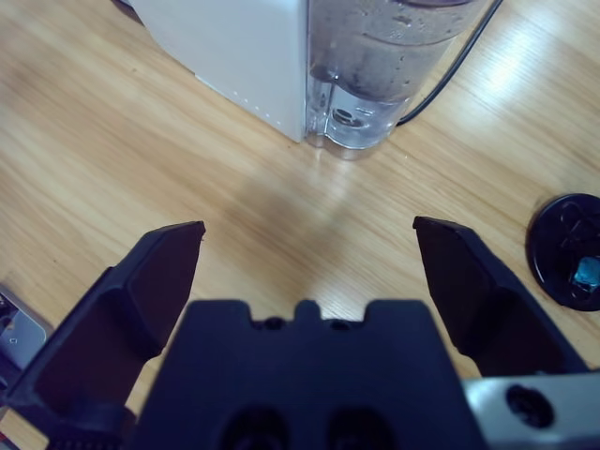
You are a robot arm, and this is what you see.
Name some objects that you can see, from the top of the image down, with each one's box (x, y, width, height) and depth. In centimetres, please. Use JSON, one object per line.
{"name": "white coffee machine", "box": [125, 0, 361, 149], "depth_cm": 15.5}
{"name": "black round dish", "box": [526, 194, 74, 117], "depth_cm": 25.4}

